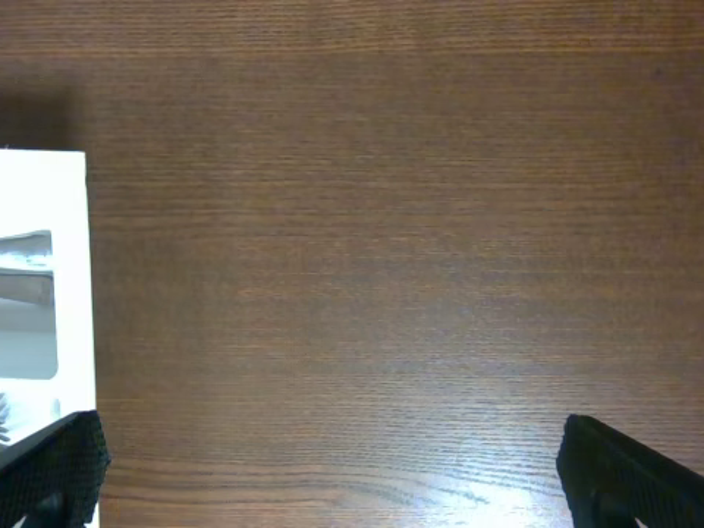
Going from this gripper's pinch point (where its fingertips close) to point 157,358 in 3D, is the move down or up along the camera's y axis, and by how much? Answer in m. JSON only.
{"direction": "down", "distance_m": 0.023}

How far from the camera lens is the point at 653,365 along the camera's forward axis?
30.3 cm

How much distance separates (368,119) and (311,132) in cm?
3.4

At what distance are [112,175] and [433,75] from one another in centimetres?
19.5

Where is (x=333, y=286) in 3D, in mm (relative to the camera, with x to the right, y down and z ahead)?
(-11, 14, 285)

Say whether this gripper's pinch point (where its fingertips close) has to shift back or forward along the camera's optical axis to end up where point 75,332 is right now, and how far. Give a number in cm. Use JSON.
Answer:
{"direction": "forward", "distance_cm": 13.4}

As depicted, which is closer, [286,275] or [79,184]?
[79,184]

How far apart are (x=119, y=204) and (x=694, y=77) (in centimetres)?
34.4

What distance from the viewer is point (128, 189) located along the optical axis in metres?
0.271

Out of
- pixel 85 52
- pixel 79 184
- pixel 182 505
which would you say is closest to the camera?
pixel 79 184

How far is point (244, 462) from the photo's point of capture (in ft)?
0.966

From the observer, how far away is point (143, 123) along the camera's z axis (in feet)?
0.878

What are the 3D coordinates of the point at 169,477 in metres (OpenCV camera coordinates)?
(-0.115, 0.134, 0.293)

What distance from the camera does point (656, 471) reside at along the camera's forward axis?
71 millimetres

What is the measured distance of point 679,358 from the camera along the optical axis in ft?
0.996

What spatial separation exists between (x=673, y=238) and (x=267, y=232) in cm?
24.4

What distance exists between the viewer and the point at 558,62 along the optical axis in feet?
0.913

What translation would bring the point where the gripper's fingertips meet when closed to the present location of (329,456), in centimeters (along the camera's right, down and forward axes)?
(-0.9, 8.6, 20.3)

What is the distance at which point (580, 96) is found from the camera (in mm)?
281

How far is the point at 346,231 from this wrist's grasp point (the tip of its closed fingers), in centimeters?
19.5

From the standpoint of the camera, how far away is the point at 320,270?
0.930 feet

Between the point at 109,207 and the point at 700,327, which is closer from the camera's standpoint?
the point at 109,207

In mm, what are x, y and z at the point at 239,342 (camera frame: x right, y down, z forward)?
(-68, 48, 286)

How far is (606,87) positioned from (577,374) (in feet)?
0.566

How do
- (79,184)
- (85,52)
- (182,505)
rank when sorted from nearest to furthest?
(79,184), (85,52), (182,505)

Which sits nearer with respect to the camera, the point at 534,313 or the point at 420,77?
the point at 420,77

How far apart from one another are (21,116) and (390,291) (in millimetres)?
238
